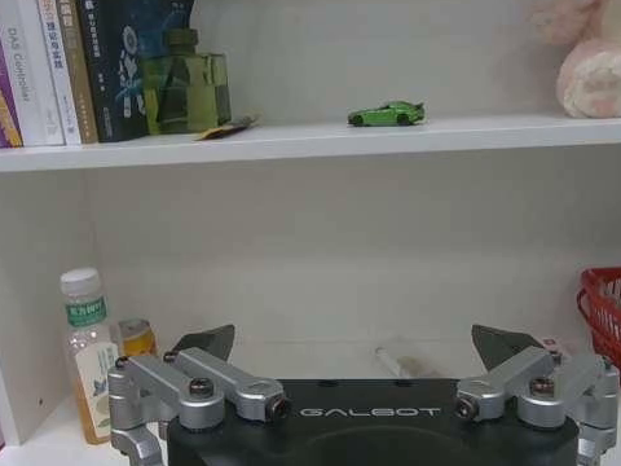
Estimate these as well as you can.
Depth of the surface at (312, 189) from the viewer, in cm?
73.1 centimetres, roughly.

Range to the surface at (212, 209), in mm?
That's 757 millimetres.

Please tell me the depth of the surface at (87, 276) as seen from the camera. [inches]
I'd estimate 22.7 inches.

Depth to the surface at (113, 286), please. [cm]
81.3 centimetres, roughly.

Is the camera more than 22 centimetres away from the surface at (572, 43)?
yes

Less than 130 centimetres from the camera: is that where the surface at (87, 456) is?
yes

